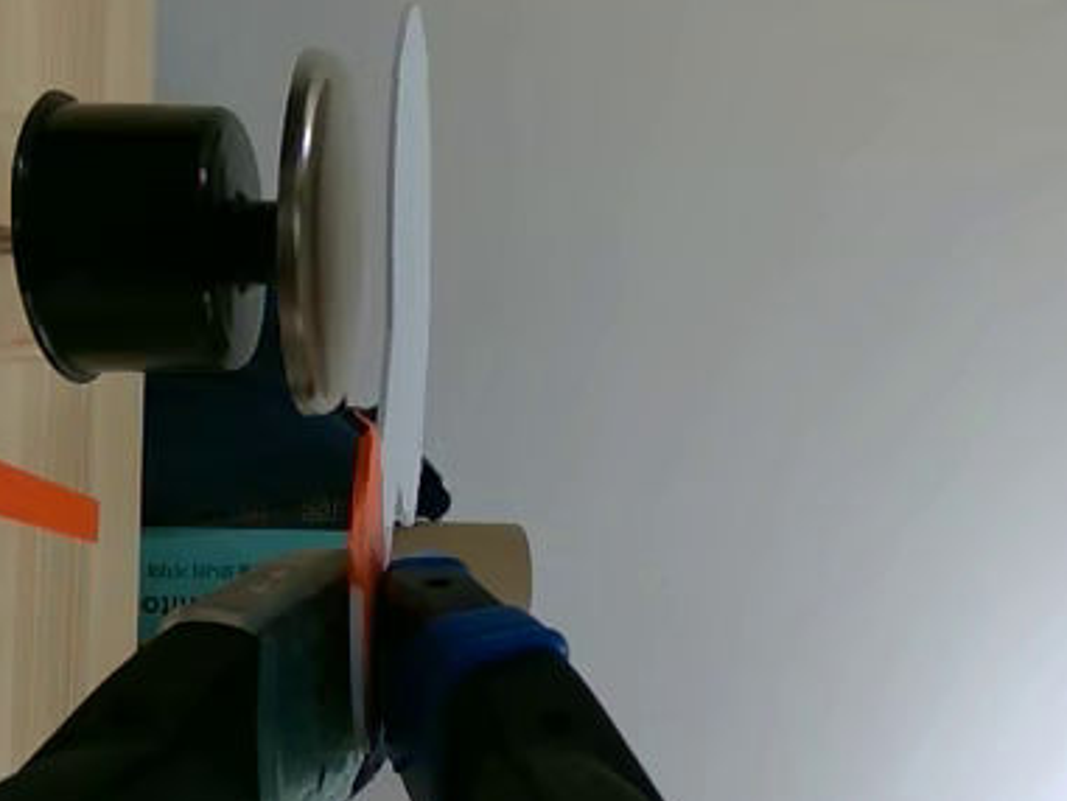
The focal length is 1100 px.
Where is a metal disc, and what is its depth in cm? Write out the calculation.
Position in the image: (320, 149)
Opposite edges: (320, 54), (320, 413)
Span in the image = 413 − 54 = 359 px
Actual span ≈ 4.7 cm
Depth = focal length × actual span / span in the image = 1100 × 4.7 / 359 = 14.4 cm
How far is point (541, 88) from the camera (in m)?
0.902
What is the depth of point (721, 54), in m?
0.886
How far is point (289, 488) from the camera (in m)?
0.621
